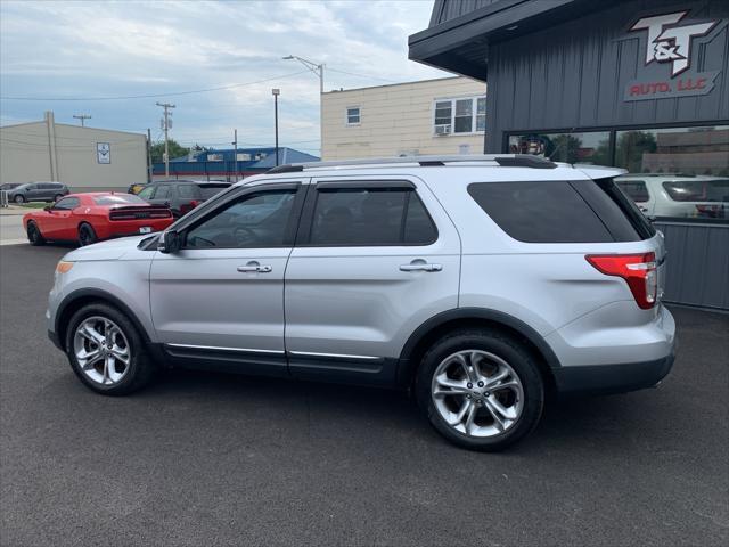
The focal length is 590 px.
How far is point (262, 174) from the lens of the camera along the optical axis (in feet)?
14.3

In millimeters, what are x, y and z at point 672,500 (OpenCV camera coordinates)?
(1661, 1225, 3172)

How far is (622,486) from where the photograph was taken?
333cm

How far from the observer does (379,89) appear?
2477cm

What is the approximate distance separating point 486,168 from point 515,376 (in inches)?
52.5

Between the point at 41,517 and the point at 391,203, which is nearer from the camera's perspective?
the point at 41,517

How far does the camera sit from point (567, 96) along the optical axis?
324 inches

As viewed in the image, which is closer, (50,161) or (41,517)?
(41,517)

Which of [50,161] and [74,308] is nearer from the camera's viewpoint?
[74,308]

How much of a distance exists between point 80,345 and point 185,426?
1282 mm

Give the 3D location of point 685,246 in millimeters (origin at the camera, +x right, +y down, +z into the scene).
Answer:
(4137, -345, 7590)

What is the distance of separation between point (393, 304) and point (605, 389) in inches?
53.6

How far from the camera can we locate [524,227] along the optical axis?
3605 mm

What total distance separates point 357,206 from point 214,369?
164cm

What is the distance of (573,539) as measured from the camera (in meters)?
2.82

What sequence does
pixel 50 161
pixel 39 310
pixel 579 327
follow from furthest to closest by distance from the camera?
pixel 50 161, pixel 39 310, pixel 579 327

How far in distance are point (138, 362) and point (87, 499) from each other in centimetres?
150

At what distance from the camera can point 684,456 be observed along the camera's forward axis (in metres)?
3.68

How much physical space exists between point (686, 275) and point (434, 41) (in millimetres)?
4787

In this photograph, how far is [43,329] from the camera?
6707mm

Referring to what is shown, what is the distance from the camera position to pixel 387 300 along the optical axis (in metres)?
3.78

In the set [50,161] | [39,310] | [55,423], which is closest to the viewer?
[55,423]

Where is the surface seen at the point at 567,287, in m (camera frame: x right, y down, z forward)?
(1.19, 0.08, 3.44)
